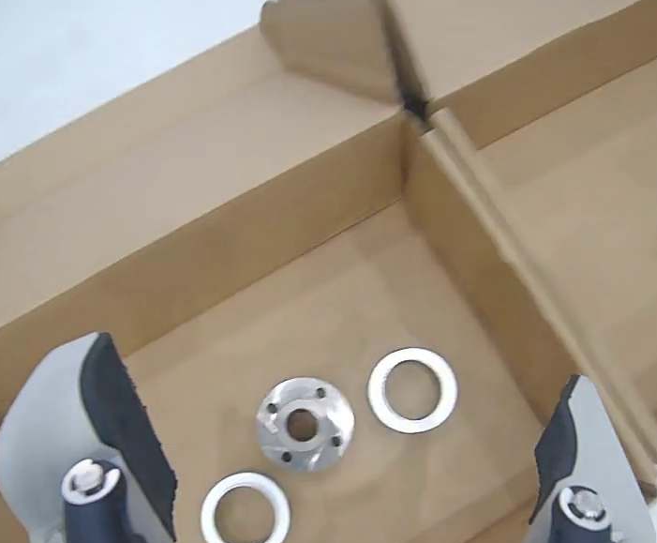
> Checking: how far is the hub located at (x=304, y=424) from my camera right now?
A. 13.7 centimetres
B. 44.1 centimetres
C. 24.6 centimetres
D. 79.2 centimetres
C
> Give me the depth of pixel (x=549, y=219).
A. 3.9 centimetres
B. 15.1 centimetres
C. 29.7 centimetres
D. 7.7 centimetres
C
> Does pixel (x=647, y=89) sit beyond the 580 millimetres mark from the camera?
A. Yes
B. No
B
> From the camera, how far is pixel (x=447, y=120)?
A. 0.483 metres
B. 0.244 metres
B
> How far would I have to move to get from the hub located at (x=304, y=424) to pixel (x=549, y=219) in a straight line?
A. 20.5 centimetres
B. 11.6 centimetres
A
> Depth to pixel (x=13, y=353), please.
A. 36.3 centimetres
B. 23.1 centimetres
B
